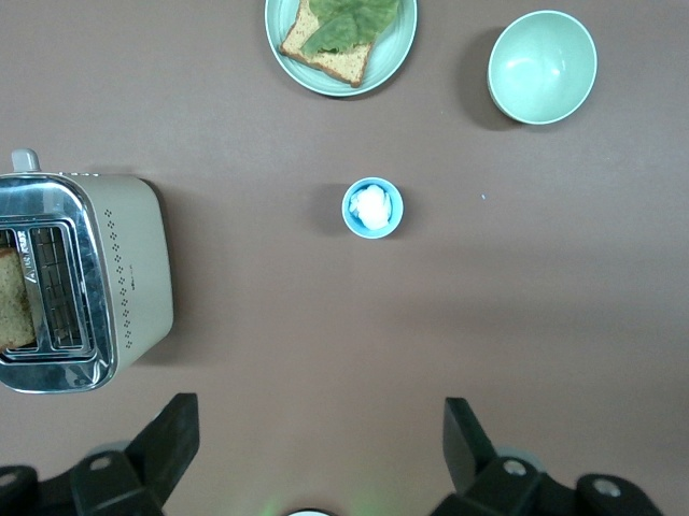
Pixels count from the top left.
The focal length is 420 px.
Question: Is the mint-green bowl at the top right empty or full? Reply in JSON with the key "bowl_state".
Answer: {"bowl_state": "empty"}

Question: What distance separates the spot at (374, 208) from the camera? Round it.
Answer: 58 cm.

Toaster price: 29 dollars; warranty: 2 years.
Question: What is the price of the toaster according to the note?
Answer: The toaster costs 29 dollars.

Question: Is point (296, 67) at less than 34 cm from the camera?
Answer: No.

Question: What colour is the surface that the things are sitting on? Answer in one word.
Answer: Grey

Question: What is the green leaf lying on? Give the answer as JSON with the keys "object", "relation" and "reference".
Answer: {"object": "green leaf", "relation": "on", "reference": "slice of bread"}

